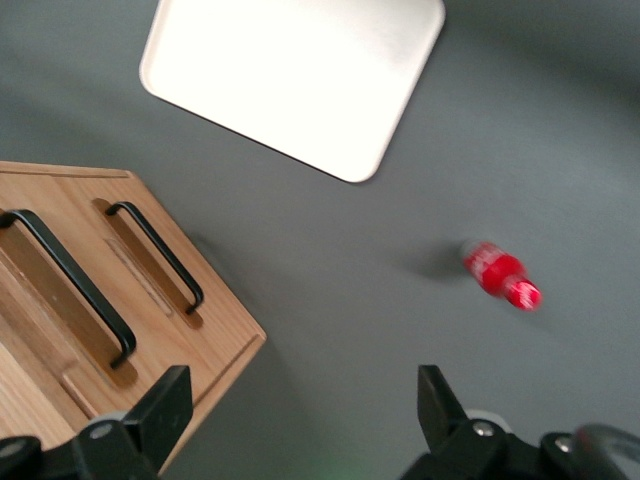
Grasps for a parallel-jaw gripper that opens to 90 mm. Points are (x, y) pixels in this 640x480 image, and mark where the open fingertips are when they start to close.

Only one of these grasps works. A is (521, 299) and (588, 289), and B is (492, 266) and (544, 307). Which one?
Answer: B

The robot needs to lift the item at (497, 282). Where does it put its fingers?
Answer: [[483, 293], [548, 281]]

